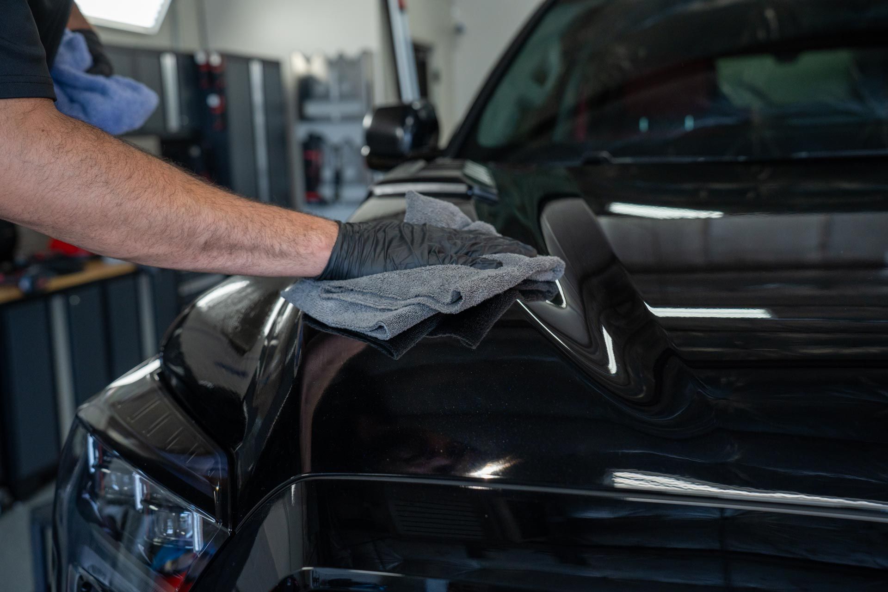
the black nitrile glove at (411, 248) depth estimate	42.4 in
which farther the spot at pixel (809, 64) or the spot at pixel (743, 434)	the spot at pixel (809, 64)
camera-to-spot at pixel (86, 99) distance	54.1 in
sensor-to-spot at pixel (629, 477) distance	32.2 in
